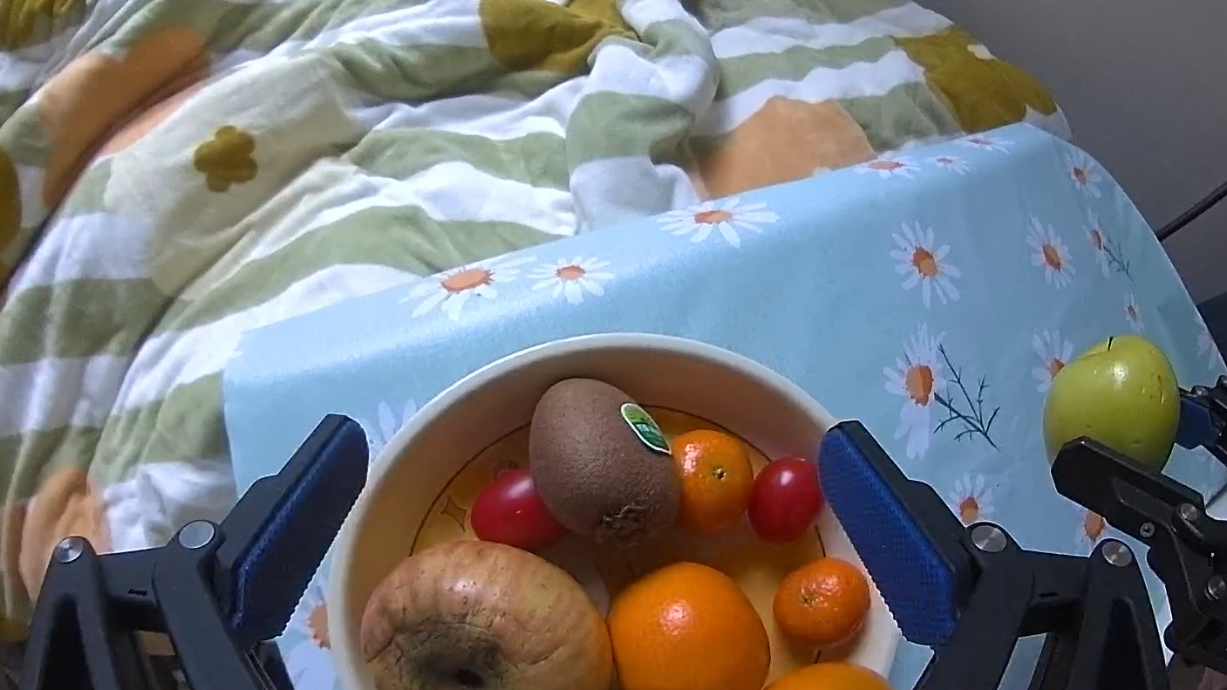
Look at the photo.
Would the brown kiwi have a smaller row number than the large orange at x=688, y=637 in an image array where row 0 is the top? Yes
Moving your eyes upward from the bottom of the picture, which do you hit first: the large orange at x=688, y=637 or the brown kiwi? The large orange
